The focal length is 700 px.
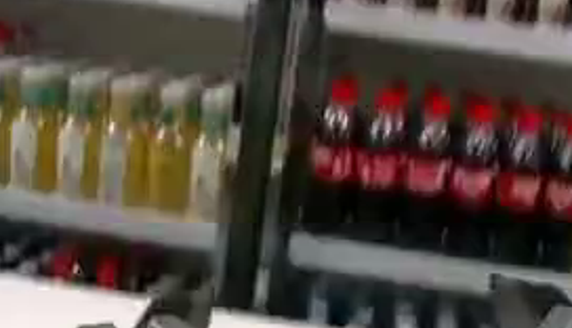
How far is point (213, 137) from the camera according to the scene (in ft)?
3.58

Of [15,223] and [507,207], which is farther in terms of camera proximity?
[15,223]

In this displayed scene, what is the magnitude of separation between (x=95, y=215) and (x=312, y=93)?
0.38m

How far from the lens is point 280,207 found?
0.99 m

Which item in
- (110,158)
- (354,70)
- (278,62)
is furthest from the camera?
(354,70)

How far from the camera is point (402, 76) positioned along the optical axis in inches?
51.48

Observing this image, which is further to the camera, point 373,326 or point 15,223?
point 15,223

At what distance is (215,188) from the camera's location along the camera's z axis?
3.545 ft

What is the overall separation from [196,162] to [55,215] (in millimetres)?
229

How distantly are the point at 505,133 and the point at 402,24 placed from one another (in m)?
0.23

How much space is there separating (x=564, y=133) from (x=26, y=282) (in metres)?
0.77

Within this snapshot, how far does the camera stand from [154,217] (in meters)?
1.07

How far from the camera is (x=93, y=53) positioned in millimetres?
1401

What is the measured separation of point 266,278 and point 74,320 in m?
0.50

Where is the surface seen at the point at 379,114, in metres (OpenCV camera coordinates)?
(0.143, -0.075, 1.047)

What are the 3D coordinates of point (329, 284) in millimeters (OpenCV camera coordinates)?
(79, 214, 1244)

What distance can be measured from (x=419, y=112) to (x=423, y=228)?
17.8cm

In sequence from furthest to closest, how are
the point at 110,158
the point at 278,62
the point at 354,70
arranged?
the point at 354,70 > the point at 110,158 > the point at 278,62

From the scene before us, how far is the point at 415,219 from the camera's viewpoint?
1.05m

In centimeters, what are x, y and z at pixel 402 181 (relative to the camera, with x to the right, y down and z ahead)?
(17.8, 2.7, 104.9)

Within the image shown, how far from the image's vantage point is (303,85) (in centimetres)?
98.0

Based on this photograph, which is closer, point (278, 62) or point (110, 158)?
point (278, 62)

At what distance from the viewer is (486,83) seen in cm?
129.0
